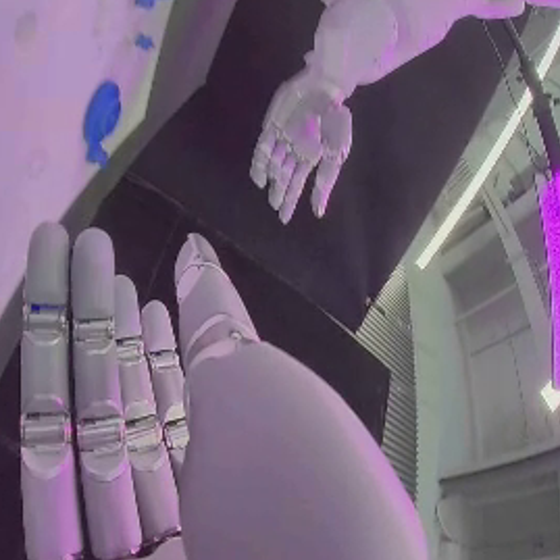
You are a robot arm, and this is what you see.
Question: what depth is the gear located at 103,117 at
Answer: Around 24.7 centimetres

Question: the depth at the spot at pixel 153,207?
Answer: Around 94.1 centimetres

Question: Can you tell me whether the spot at pixel 119,82 or the spot at pixel 17,163 is closer to the camera?
Answer: The spot at pixel 17,163

Question: If I'm looking through this camera, how far away is the spot at pixel 459,273?
Answer: Around 280.5 centimetres

Question: Report the depth value at the spot at pixel 461,346.
Answer: Around 244.2 centimetres

Question: Which of the spot at pixel 454,371 or the spot at pixel 234,75 is the shorter distance from the camera?
Answer: The spot at pixel 234,75

